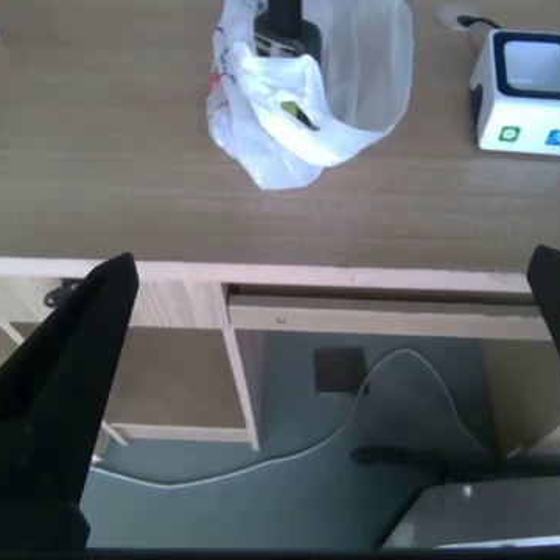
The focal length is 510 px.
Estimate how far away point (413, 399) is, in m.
1.085
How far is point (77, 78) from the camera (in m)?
0.572
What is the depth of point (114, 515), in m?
0.976
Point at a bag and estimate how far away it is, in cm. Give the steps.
Position in the image: (350, 94)
Opposite edges: (209, 94), (408, 94)
Apparent size = 408 - 209 = 199 px
True size: about 19.6 cm
Depth = focal length * true size / apparent size = 510 * 19.6 / 199 = 50.2 cm
